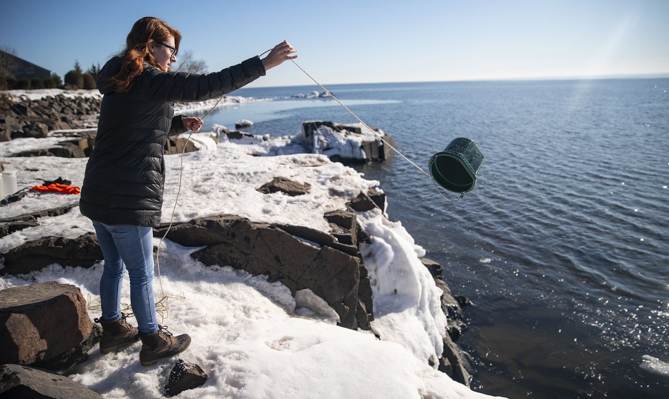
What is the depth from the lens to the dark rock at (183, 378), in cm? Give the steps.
Edge pixels: (168, 378), (208, 378)
Actual span across the view ≈ 27.5 cm
Apparent span = 208 - 168 = 40 px
Focal length ≈ 380 px
Distance = focal length * actual span / apparent span = 380 * 27.5 / 40 = 261.2 cm
